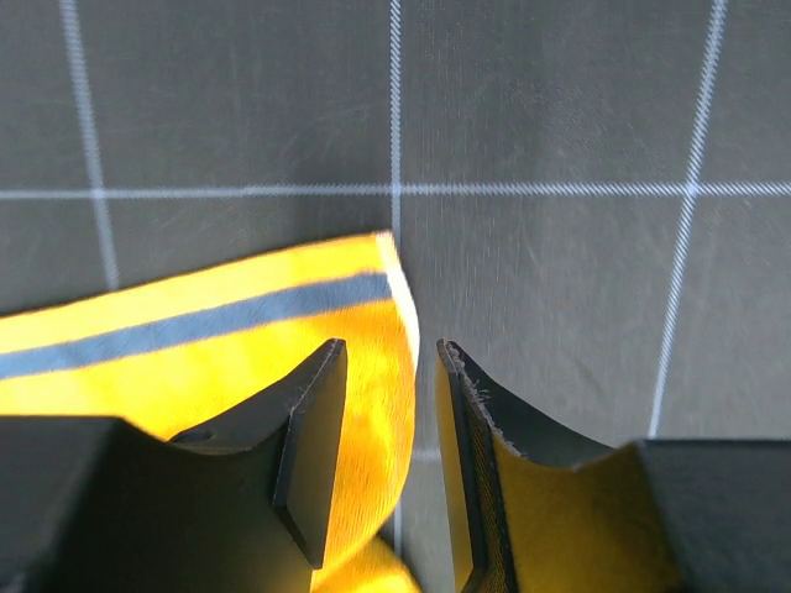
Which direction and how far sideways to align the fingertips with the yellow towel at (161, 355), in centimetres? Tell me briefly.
Should be 9.0 cm to the left.
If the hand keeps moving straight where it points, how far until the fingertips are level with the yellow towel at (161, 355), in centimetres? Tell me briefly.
2.1 cm forward.
